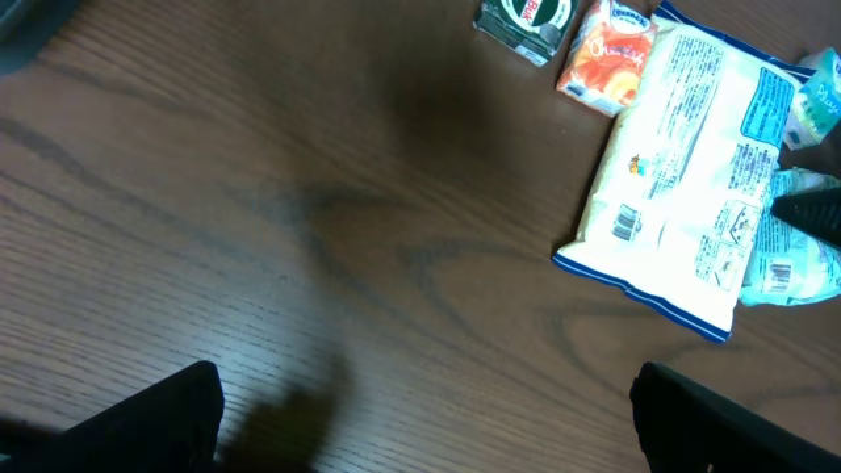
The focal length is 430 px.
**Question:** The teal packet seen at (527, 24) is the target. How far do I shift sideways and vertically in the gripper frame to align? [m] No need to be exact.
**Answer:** 0.07 m right, 0.08 m up.

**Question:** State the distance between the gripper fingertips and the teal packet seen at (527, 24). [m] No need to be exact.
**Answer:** 0.28 m.

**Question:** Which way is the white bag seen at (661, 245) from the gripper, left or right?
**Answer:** Right.

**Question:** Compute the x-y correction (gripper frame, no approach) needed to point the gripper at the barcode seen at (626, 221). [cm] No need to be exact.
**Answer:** 14 cm right, 5 cm down.

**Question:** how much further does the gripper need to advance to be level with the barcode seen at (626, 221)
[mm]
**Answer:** 200 mm.

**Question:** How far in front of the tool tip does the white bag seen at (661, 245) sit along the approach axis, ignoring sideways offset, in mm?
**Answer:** 191 mm.

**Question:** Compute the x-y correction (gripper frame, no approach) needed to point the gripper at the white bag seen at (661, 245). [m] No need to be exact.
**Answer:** 0.17 m right, 0.06 m down.

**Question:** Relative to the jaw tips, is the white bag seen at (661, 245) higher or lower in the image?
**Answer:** Higher.

